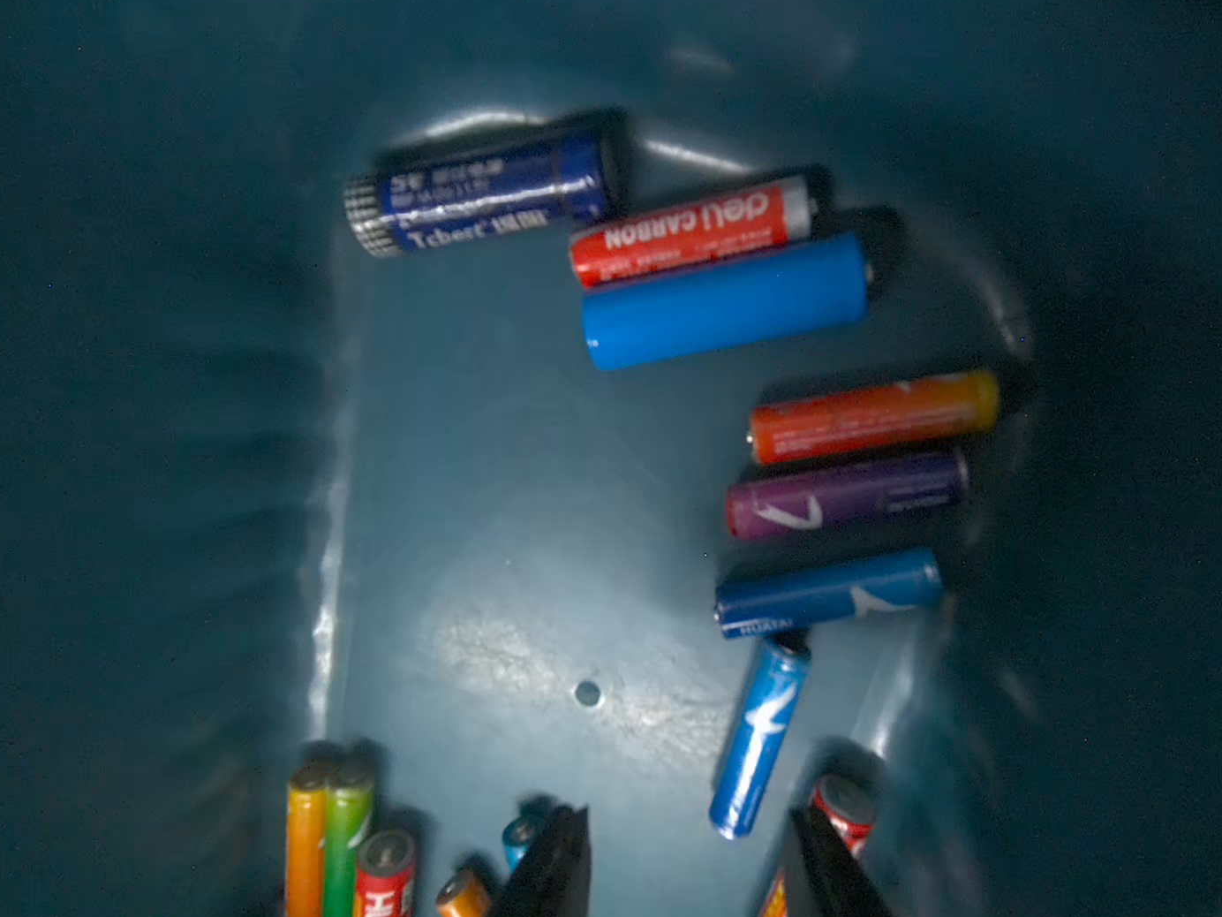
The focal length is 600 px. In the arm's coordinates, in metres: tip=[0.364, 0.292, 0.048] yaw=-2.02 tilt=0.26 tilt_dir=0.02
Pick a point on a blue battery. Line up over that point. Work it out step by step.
Blue battery: pixel (758, 734)
Where the gripper would land: (696, 708)
Error right in the picture ≈ 0.013 m
Error up in the picture ≈ -0.002 m
Picture right, in the arm's axes = (cos(yaw), sin(yaw)) = (cos(-2.02), sin(-2.02)) = (-0.434, -0.901)
Picture up, in the arm's axes = (-sin(yaw), cos(yaw)) = (0.901, -0.434)
Move = error right × picture right + error up × picture up = 0.013 × (-0.434, -0.901) + (-0.002) × (0.901, -0.434) = (-0.007, -0.011) m
New position = tip + move = (0.364, 0.292) + (-0.007, -0.011) = (0.357, 0.281) m
Length of the move = √((-0.007)² + (-0.011)²) = 0.013 m
Lined up before the move (within 0.02 m)? 0.013 < 0.02, so yes
